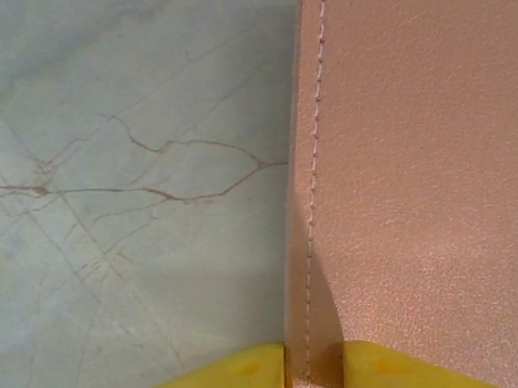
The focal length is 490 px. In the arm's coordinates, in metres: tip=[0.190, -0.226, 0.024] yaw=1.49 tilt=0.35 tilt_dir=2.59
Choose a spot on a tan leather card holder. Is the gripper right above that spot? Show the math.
Tan leather card holder: at (463, 47)
Spot straight below the gripper: (312, 363)
Offset right in the picture ≈ 0.028 m
Offset up in the picture ≈ 0.059 m
Picture right, in the arm's axes = (cos(yaw), sin(yaw)) = (cos(1.49), sin(1.49)) = (0.081, 0.997)
Picture up, in the arm's axes = (-sin(yaw), cos(yaw)) = (-0.997, 0.081)
Move = offset right × picture right + offset up × picture up = 0.028 × (0.081, 0.997) + 0.059 × (-0.997, 0.081) = (-0.057, 0.033) m
Goal = tip + move = (0.190, -0.226) + (-0.057, 0.033) = (0.133, -0.193) m
Distance to move = √((-0.057)² + 0.033²) = 0.066 m
Lined up (within 0.02 m)? 0.066 ≥ 0.02, so no
